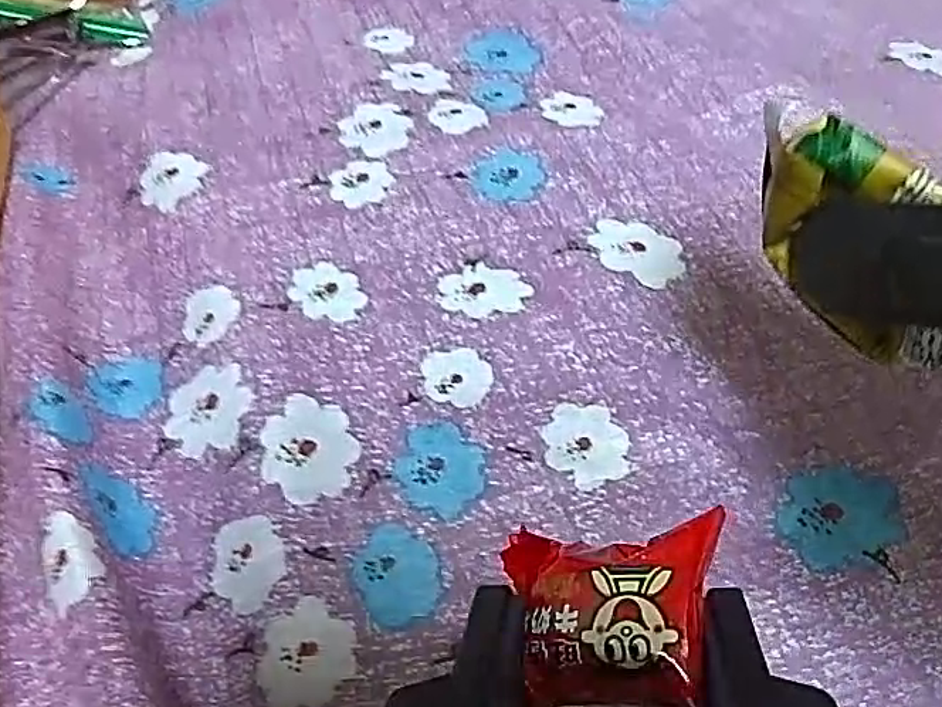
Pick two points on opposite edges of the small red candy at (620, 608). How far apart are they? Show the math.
True size ~ 2.2 cm
Edge pixels: (614, 544), (631, 705)
Size in the image = sqrt((631 - 614)**2 + (705 - 544)**2) = 162 px
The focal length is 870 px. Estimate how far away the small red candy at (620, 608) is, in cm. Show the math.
Depth = focal length * true size / size in the image = 870 * 2.2 / 162 = 11.8 cm
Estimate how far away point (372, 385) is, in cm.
18.6
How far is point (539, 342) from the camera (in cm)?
19.8
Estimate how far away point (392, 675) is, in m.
0.143
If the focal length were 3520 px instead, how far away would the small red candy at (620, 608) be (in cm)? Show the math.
Depth = focal length * true size / size in the image = 3520 * 2.2 / 162 = 47.8 cm
